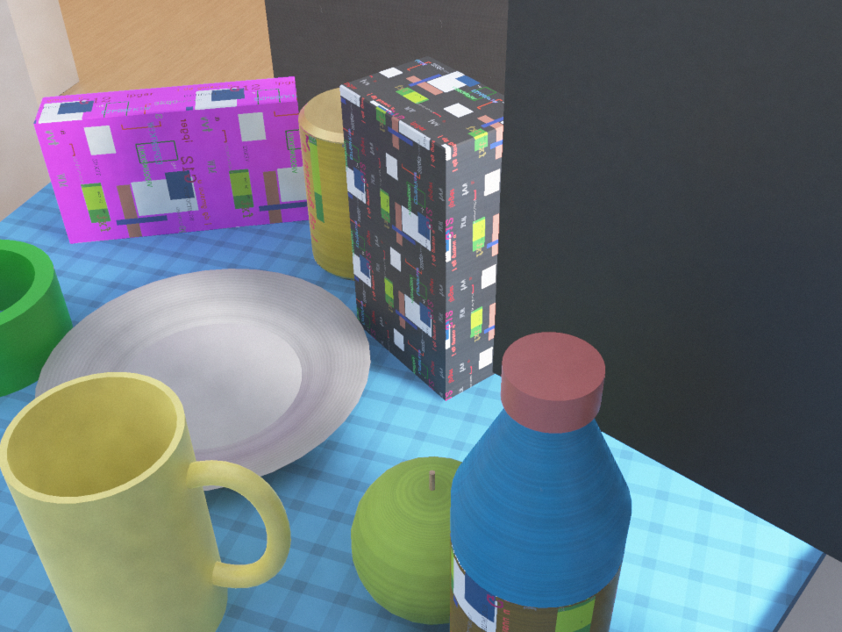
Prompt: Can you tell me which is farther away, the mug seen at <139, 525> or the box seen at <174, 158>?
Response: box

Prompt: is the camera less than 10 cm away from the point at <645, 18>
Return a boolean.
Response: false

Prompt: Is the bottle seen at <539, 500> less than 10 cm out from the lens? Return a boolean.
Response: false

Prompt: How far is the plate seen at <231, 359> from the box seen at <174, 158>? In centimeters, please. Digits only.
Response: 16.3

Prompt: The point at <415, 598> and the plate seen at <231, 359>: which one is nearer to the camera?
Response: point at <415, 598>

